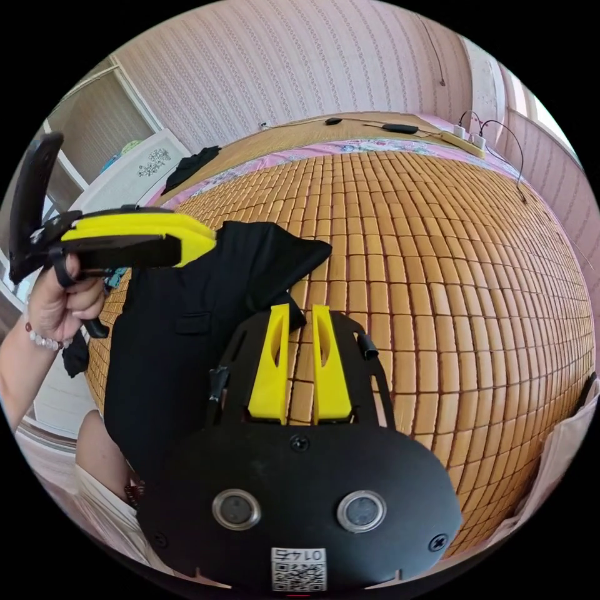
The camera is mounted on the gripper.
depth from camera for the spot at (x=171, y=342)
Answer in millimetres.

I'd estimate 253 mm.

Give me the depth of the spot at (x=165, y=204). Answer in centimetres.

That's 74.9 cm.

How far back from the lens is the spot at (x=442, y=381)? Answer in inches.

Approximately 5.4 in.

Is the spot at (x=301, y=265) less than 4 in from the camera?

Nope.

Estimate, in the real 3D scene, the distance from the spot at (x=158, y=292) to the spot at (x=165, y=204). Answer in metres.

approx 0.859 m

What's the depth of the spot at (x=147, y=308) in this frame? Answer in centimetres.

Close to 31.6 cm.

